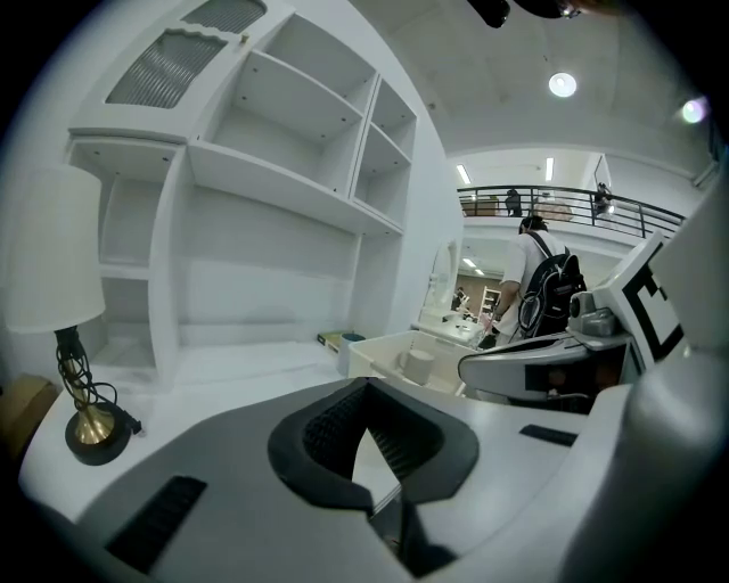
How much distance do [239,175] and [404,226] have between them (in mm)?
570

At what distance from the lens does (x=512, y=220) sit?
281.2cm

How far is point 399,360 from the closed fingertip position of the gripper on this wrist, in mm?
507

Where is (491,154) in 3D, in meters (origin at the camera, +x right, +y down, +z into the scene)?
(3.300, -3.634, 3.113)

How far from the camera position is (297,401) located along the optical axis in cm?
7.2

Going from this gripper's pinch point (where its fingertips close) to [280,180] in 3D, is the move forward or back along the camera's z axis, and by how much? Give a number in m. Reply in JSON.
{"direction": "forward", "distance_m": 0.233}

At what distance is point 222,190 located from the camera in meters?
0.393

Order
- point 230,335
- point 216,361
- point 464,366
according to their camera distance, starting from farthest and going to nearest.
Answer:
point 230,335 > point 216,361 > point 464,366

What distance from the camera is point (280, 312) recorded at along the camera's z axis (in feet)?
2.035

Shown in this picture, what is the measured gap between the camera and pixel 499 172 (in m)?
3.238

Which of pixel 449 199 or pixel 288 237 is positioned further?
pixel 449 199

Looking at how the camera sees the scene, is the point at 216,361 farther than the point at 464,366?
Yes

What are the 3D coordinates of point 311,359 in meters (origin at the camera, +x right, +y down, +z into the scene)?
(-0.179, 0.222, 0.550)

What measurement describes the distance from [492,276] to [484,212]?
2.232 metres

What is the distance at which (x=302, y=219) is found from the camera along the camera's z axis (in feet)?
2.005

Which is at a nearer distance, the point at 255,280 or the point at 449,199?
the point at 255,280

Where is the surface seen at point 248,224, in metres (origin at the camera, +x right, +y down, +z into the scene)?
(-0.382, -0.229, 0.486)

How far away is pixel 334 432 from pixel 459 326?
169.6cm

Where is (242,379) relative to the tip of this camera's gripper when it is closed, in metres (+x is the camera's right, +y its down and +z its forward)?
(-0.315, 0.163, 0.243)

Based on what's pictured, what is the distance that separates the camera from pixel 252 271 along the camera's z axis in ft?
1.726

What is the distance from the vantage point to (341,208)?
19.54 inches

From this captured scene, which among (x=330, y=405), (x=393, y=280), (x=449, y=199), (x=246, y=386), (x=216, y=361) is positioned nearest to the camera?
(x=330, y=405)

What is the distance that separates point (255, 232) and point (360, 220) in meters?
0.364

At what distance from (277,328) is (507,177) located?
223.29 inches

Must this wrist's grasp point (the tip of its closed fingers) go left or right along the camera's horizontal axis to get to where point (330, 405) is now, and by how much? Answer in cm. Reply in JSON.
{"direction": "left", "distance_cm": 2.3}

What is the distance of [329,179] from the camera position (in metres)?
0.501
